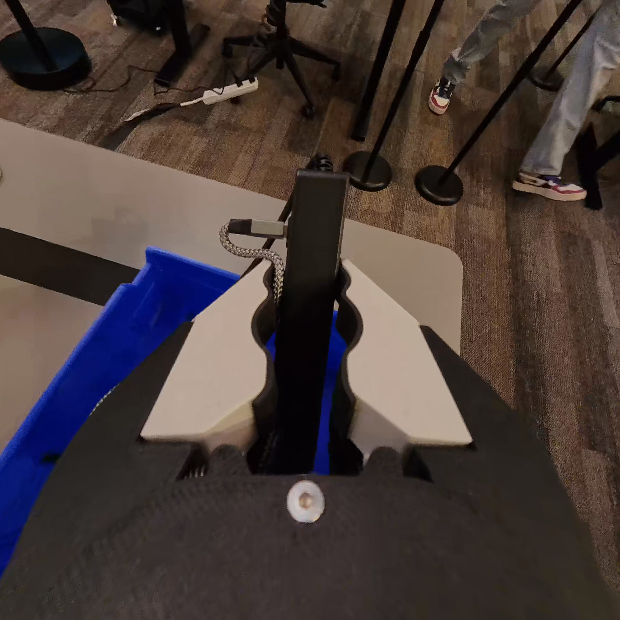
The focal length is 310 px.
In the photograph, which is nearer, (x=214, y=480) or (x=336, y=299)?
(x=214, y=480)

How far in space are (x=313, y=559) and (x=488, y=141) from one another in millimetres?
2166

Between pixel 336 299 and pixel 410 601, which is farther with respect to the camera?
pixel 336 299

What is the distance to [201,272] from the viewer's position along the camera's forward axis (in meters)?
0.223

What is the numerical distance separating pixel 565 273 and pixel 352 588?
1.820m

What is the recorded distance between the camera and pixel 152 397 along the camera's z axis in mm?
71

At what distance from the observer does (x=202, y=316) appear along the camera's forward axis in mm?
95

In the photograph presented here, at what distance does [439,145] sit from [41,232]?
183.2 cm

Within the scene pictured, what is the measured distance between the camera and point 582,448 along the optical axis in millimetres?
1149

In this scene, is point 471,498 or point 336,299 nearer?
point 471,498

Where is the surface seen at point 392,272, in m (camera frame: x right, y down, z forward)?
(0.095, -0.047, 0.359)

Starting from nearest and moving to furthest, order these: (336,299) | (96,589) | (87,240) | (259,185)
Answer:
(96,589)
(336,299)
(87,240)
(259,185)

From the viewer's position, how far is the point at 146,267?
0.216m

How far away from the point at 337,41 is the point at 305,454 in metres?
2.469

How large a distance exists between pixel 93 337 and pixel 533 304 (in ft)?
5.215

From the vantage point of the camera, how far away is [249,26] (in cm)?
177.1

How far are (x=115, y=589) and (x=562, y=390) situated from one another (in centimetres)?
155.7

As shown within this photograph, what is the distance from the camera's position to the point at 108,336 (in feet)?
0.672

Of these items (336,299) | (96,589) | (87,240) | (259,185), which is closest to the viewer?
(96,589)

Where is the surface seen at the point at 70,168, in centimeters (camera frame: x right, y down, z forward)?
(-28.7, -17.1, 34.7)

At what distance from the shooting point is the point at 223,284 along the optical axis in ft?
0.759

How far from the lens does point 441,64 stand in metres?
1.900

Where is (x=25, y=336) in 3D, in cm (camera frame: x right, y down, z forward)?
(-26.4, 2.3, 27.9)
